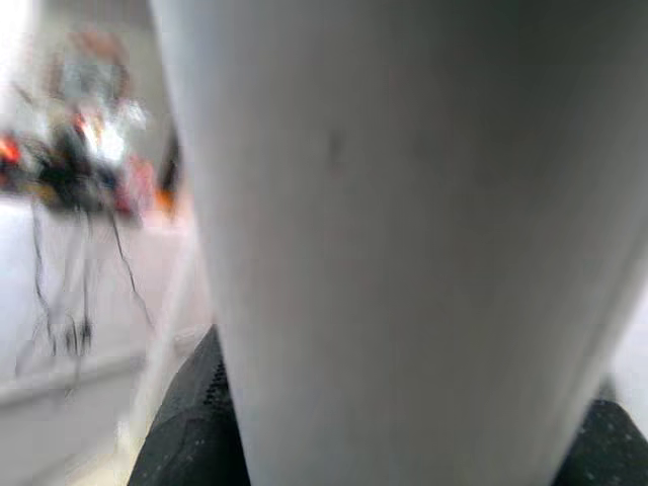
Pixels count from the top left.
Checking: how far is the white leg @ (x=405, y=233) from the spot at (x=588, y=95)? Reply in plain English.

approx 2.3 centimeters

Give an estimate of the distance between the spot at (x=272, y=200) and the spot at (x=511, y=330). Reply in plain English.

Looks like 3.3 centimeters.

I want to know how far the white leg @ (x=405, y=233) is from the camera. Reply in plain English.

The depth is 4.7 centimeters.

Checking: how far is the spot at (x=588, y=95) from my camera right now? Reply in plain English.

The depth is 4.1 centimeters.

